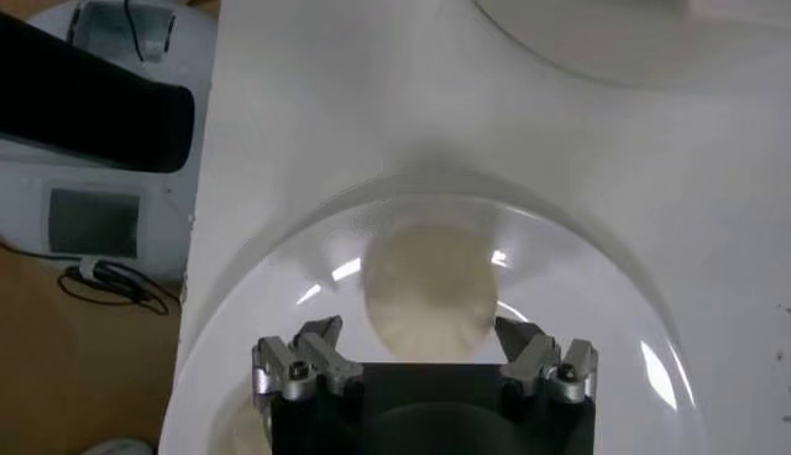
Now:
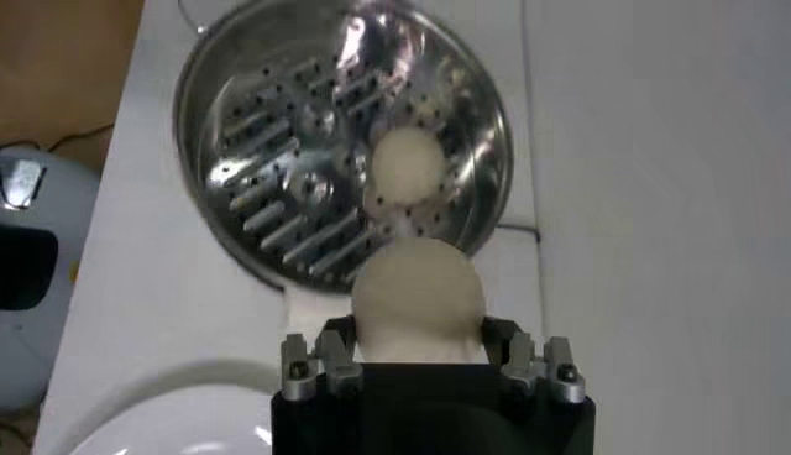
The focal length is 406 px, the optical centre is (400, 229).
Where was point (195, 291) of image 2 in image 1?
[397, 55]
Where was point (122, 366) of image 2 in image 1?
[294, 171]
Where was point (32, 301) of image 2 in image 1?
[175, 164]
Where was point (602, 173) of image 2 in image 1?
out of view
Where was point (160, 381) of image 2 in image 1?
[351, 198]
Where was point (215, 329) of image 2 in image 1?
[433, 119]
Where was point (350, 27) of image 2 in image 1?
out of view
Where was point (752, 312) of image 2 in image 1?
out of view
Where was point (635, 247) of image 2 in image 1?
out of view
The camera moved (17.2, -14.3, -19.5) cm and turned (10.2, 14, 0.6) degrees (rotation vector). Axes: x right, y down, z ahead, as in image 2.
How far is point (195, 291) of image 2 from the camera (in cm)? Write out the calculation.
In image 1: (397, 55)
Lens distortion: small
Without the rotation = (397, 55) rotated by (-10.2, -14, -0.6) degrees = (297, 132)
Disparity in y = 132 - 291 = -159 px
Pixels from centre = 132 - 229 = -97 px
Depth = (focal length × move down - pixels from centre × move ahead) / disparity = (406 × (-14.3) - (-97) × (-19.5)) / (-159) = (-5805.8 - 1891.5) / (-159) = -7697.3 / (-159) = 48.4 cm
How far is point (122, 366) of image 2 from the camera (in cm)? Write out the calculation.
In image 1: (294, 171)
Lens distortion: small
Without the rotation = (294, 171) rotated by (-10.2, -14, -0.6) degrees = (180, 244)
Disparity in y = 244 - 366 = -122 px
Pixels from centre = 244 - 229 = 15 px
Depth = (focal length × move down - pixels from centre × move ahead) / disparity = (406 × (-14.3) - 15 × (-19.5)) / (-122) = (-5805.8 - (-292.5)) / (-122) = -5513.3 / (-122) = 45.2 cm
